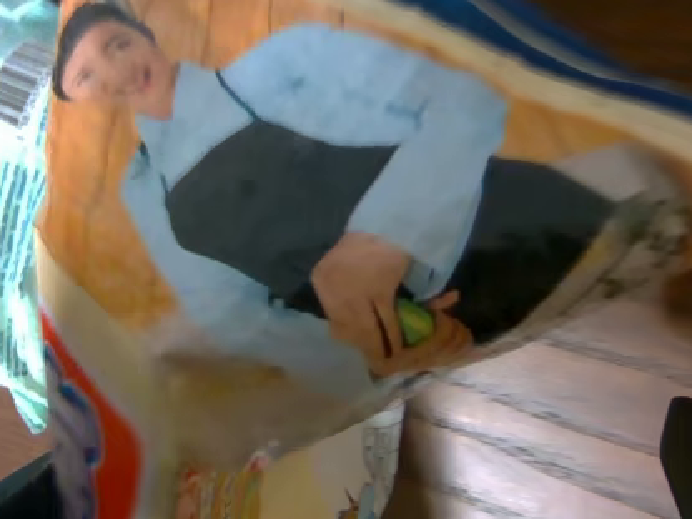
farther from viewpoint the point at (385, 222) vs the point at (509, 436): The point at (509, 436).
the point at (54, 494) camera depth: 7.8 cm.
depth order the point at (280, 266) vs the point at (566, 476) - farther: The point at (566, 476).
